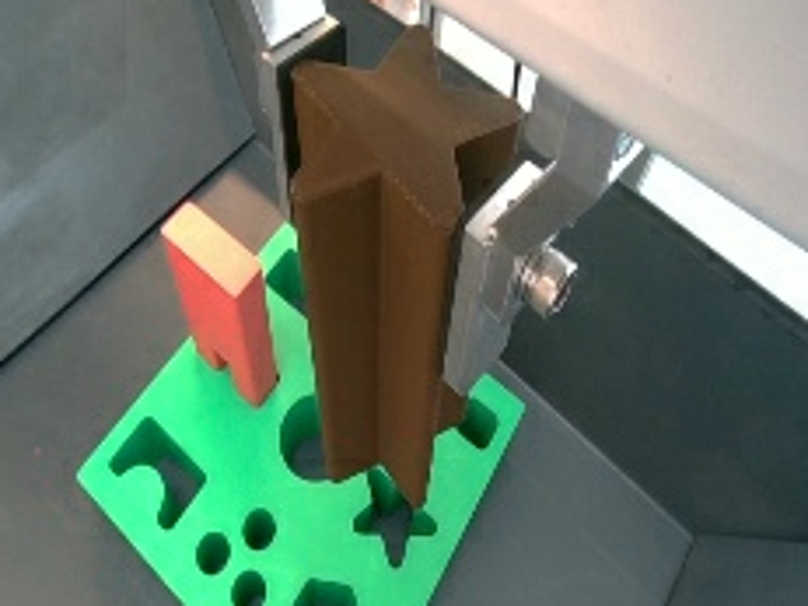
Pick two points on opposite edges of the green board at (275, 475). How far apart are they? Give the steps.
Real span: about 22.9 cm
Endpoints: (152, 384), (433, 592)
Span in pixels = sqrt((433 - 152)^2 + (592 - 384)^2) = 350 px
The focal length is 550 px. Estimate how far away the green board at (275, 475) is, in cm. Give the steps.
Depth = focal length * real span / span in pixels = 550 * 22.9 / 350 = 36.0 cm
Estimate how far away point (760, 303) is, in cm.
32.3
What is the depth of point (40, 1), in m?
0.466
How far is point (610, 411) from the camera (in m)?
0.426
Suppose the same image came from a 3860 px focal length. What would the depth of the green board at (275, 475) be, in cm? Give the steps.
Depth = focal length * real span / span in pixels = 3860 * 22.9 / 350 = 252.6 cm
